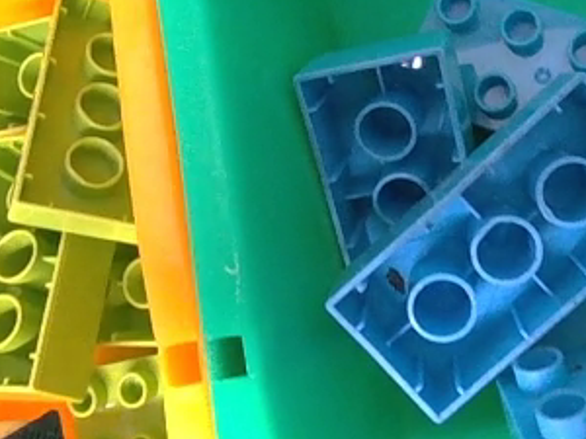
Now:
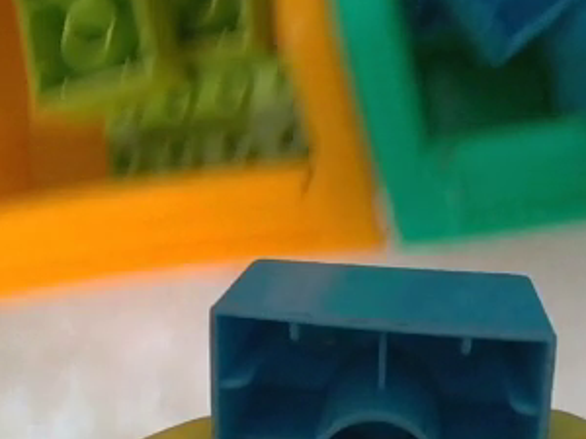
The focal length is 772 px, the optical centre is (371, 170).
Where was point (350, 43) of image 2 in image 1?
out of view
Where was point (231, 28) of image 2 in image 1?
hidden
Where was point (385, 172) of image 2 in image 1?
out of view
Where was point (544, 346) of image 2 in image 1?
on the gripper
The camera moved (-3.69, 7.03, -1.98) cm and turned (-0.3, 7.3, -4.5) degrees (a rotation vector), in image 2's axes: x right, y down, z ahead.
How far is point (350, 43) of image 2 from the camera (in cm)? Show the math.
Match in image 1: out of view, so can't triangulate
Estimated depth ≈ 14.3 cm
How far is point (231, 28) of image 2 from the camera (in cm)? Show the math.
Match in image 1: hidden, so can't triangulate
Estimated depth ≈ 20.7 cm
